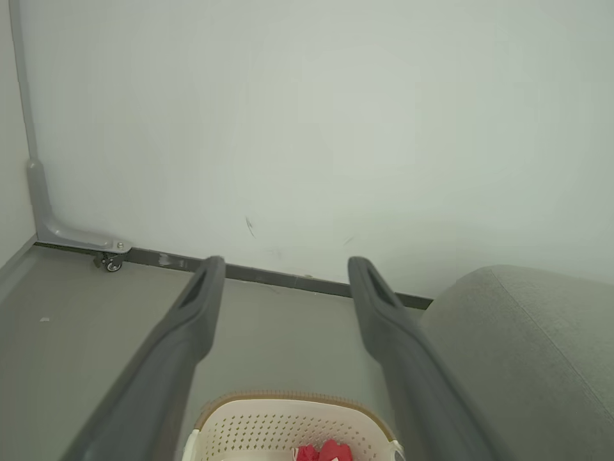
The distance from the camera to the surface at (x=153, y=313) is seventy centimetres.
The surface at (x=106, y=299) lies at roughly sixty-nine centimetres from the camera.
Seen from the camera, the surface at (x=417, y=141) lies further off than the surface at (x=158, y=85) by about eleven centimetres.
Straight-line distance, the surface at (x=541, y=184) to the surface at (x=417, y=141): thirty-seven centimetres.
The Euclidean distance from the surface at (x=285, y=41) to the surface at (x=153, y=313) measures sixty-five centimetres.
The range from the camera to the surface at (x=541, y=184) is eighty-one centimetres.
